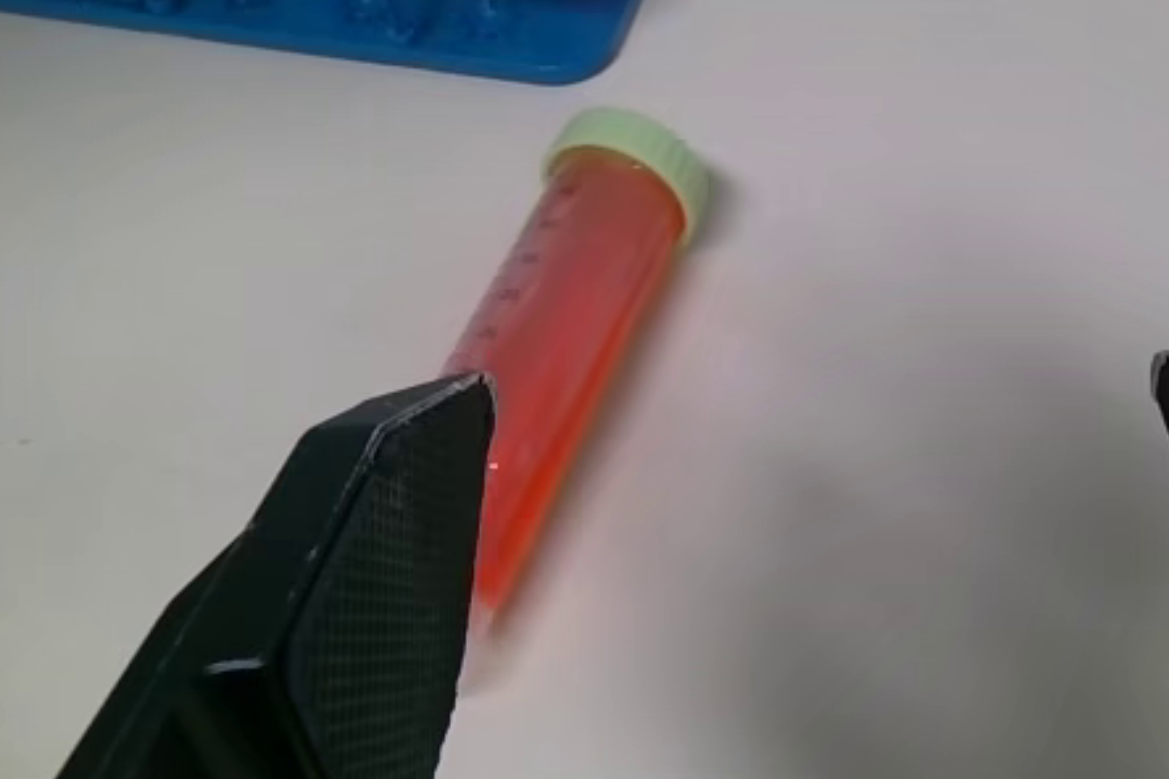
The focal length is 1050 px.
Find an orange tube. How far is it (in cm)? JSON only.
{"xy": [583, 275], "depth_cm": 20.1}
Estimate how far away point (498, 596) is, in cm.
17.9
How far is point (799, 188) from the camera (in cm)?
24.0
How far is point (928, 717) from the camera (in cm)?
17.0
